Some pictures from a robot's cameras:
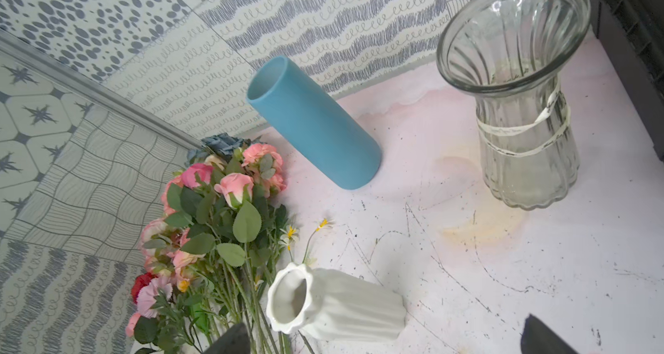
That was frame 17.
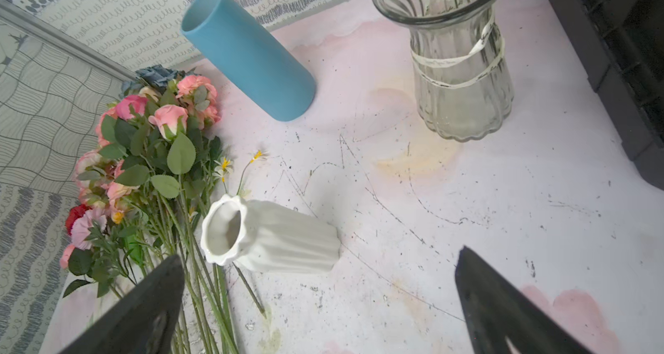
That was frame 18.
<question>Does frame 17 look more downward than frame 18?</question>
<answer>no</answer>
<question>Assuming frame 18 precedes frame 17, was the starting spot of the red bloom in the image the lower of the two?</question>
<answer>no</answer>
